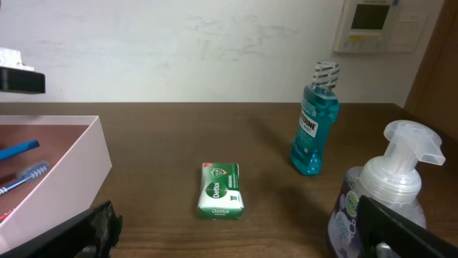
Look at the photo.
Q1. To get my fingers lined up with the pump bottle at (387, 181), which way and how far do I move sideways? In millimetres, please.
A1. Right 134 mm

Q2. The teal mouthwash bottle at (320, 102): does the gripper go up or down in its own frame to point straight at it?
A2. Down

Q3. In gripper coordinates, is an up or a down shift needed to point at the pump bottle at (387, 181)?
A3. Down

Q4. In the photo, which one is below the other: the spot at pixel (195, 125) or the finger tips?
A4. The finger tips

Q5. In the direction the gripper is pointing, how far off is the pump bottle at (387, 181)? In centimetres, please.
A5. 8.6 cm

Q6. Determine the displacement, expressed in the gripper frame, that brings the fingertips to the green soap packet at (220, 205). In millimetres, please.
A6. Left 9 mm; down 133 mm; forward 148 mm

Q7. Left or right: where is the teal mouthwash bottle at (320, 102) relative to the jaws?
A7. Right

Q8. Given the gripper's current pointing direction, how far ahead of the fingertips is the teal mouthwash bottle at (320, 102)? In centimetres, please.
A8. 24.3 cm

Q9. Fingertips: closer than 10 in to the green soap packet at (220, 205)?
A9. Yes

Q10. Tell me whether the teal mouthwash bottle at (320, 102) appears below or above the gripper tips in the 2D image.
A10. Above

